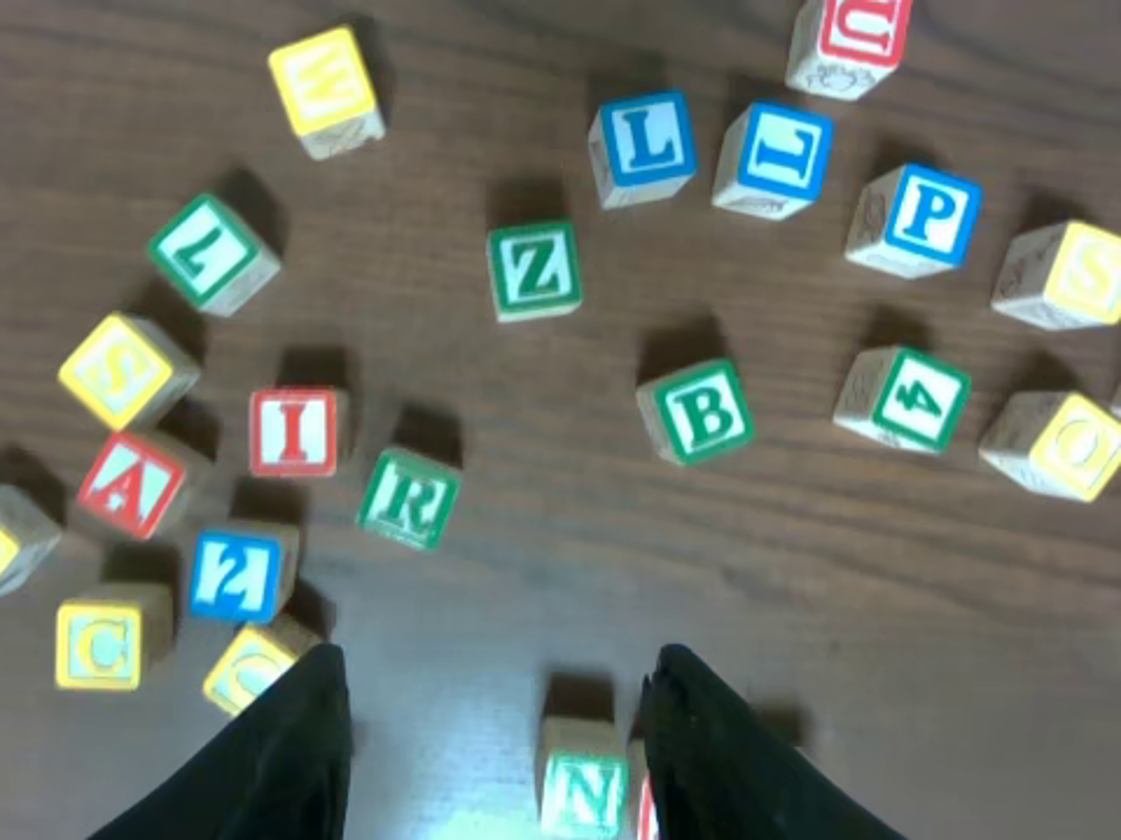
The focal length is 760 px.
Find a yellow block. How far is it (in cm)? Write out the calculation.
Position in the image: (316, 66)
Endpoints: (280, 96), (362, 67)
Apparent size = √((362 − 280)² + (96 − 67)²) = 87 px
Actual size ≈ 3.0 cm
Depth = focal length × actual size / apparent size = 760 × 3.0 / 87 = 26.2 cm
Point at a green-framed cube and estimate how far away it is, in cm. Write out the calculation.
Position in the image: (213, 257)
Endpoints: (179, 291), (247, 224)
Apparent size = √((247 − 179)² + (291 − 224)²) = 95 px
Actual size ≈ 3.3 cm
Depth = focal length × actual size / apparent size = 760 × 3.3 / 95 = 26.4 cm
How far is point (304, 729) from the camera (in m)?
0.074
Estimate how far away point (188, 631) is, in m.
0.297
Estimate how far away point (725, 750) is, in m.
0.067
